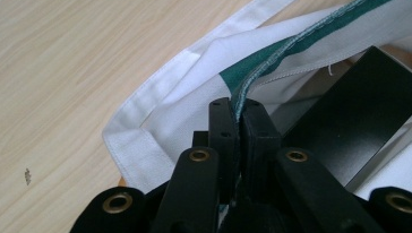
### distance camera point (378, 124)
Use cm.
Approx. 15.2 cm.

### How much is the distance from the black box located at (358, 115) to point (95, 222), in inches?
Approx. 6.3 in.

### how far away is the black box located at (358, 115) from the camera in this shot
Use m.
Approx. 0.154 m.

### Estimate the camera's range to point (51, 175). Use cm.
Approx. 23.7 cm.

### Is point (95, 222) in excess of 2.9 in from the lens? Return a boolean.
False

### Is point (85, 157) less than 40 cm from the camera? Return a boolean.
True

